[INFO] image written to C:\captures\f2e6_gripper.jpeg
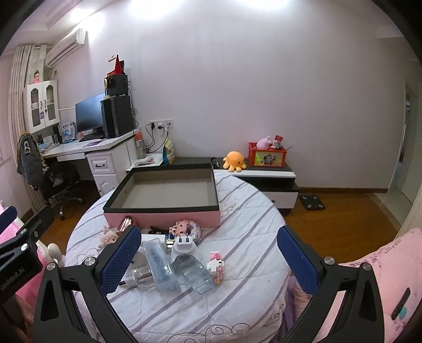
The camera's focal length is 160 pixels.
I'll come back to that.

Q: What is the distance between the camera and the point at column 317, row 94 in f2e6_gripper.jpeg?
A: approximately 3.9 ft
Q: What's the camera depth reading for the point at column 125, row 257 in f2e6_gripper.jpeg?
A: approximately 0.3 ft
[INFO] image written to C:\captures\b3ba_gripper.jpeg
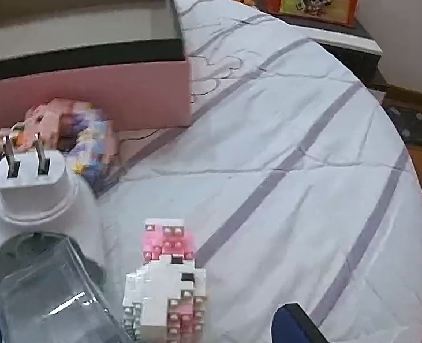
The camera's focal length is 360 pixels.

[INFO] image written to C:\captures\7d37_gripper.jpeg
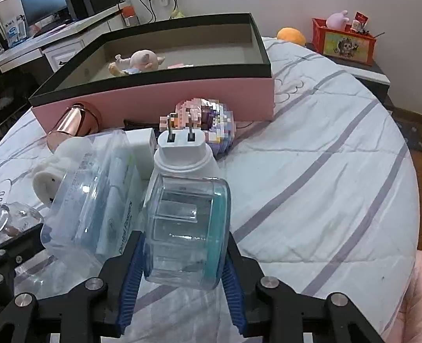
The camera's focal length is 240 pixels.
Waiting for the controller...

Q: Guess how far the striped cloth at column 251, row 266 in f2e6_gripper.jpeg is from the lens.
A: approximately 0.8 ft
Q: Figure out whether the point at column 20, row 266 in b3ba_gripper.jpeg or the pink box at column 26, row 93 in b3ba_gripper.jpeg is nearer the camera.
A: the point at column 20, row 266 in b3ba_gripper.jpeg
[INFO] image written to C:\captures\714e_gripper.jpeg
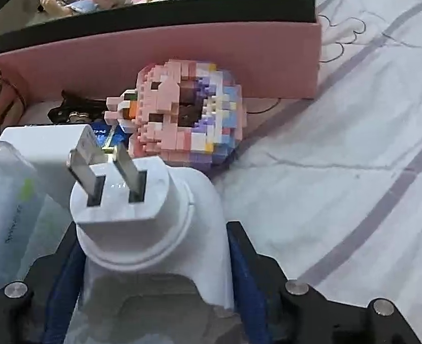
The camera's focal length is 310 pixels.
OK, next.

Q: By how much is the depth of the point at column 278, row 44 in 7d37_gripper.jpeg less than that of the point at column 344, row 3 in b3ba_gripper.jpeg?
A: 2.5 ft
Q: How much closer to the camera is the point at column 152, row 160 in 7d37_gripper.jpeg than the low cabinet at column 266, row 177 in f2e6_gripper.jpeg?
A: 3.5 ft
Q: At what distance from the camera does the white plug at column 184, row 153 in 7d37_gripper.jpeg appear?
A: approximately 0.5 ft
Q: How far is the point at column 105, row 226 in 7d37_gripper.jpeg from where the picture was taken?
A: approximately 0.4 ft
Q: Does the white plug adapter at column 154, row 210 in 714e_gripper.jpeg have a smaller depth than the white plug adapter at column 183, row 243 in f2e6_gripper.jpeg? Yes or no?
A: yes
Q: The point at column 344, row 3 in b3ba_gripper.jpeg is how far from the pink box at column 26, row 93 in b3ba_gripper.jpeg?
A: approximately 4.1 ft
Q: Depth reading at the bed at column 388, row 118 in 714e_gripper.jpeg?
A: approximately 0.5 ft
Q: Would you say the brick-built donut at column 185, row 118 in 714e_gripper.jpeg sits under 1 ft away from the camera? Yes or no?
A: yes
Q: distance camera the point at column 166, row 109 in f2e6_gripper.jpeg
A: approximately 4.7 ft
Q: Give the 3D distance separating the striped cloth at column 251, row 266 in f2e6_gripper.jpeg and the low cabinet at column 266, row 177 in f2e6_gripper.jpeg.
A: approximately 3.5 ft
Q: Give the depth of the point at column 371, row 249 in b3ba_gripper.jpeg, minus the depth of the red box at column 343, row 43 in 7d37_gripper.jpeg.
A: -2.6 ft
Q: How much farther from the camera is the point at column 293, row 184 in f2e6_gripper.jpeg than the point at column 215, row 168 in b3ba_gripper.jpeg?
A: 3.6 ft
